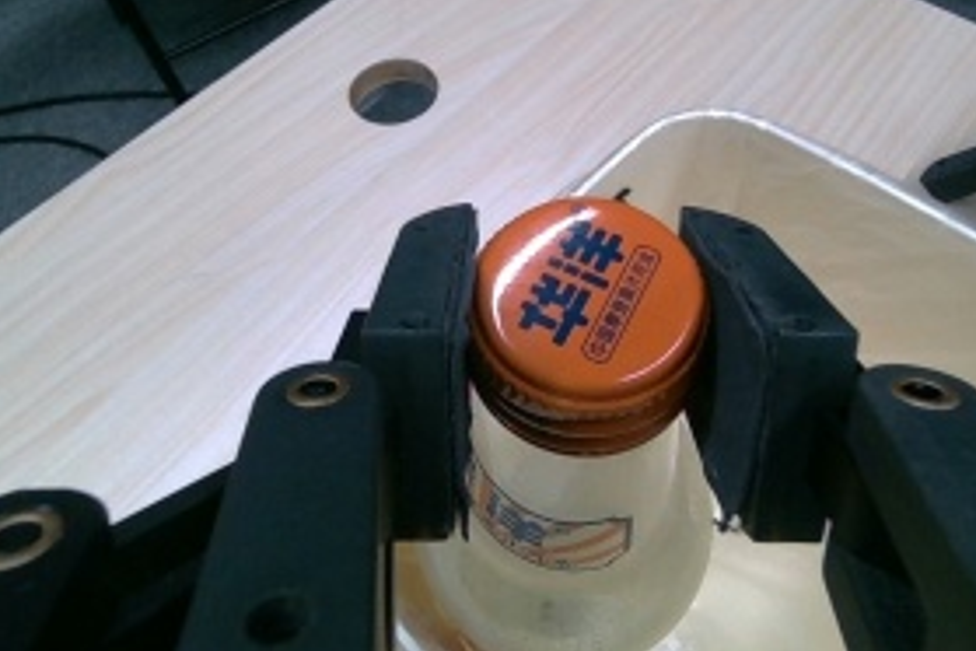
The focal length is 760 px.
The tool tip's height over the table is 21 cm.
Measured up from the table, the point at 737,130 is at 14 cm.
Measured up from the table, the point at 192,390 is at 0 cm.
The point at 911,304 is 11 cm above the table.
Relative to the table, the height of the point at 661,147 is 14 cm.
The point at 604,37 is 0 cm above the table.
